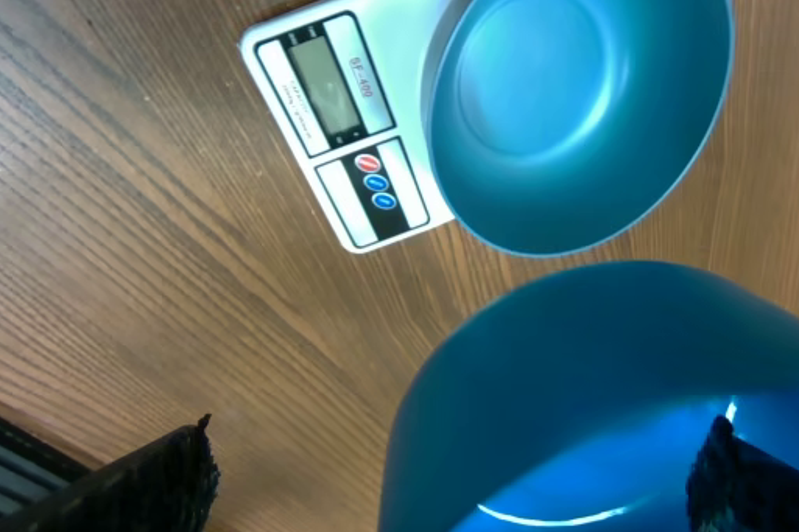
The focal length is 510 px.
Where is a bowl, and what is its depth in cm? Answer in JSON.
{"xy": [587, 123], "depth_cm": 32.4}
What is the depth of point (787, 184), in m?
0.507
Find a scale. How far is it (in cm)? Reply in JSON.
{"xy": [344, 129], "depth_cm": 29.6}
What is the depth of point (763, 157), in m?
0.471
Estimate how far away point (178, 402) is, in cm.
38.8
